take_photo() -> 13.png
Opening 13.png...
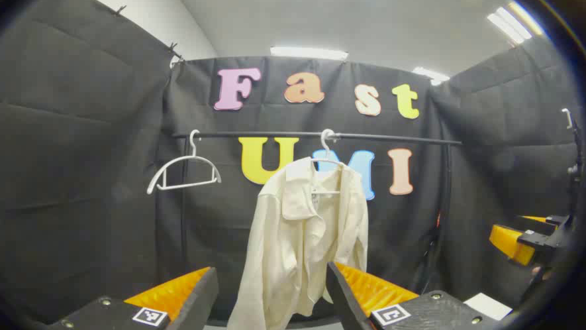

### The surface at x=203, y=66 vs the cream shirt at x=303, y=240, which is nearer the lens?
The cream shirt at x=303, y=240.

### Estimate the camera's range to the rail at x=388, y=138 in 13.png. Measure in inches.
Approx. 24.2 in.

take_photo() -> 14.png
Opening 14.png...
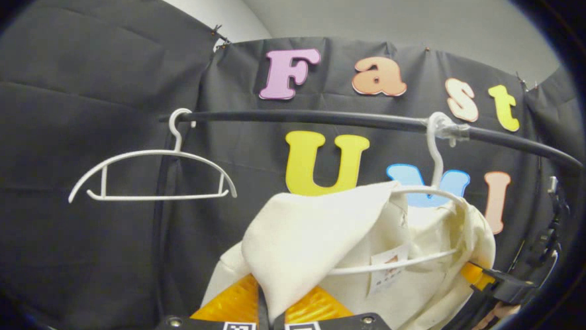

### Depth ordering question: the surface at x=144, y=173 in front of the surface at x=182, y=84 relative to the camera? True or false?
True.

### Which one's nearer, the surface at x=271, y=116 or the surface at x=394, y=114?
The surface at x=271, y=116.

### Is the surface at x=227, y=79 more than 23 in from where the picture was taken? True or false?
True.

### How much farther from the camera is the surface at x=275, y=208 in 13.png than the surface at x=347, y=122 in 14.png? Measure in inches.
9.5 in.

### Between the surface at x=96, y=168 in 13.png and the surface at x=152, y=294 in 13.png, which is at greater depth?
The surface at x=96, y=168 in 13.png.

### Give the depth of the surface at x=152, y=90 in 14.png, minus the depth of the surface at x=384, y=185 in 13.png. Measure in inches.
-15.3 in.

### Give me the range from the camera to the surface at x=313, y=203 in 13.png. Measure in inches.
Approx. 23.9 in.

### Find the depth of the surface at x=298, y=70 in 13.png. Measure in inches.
Approx. 49.0 in.

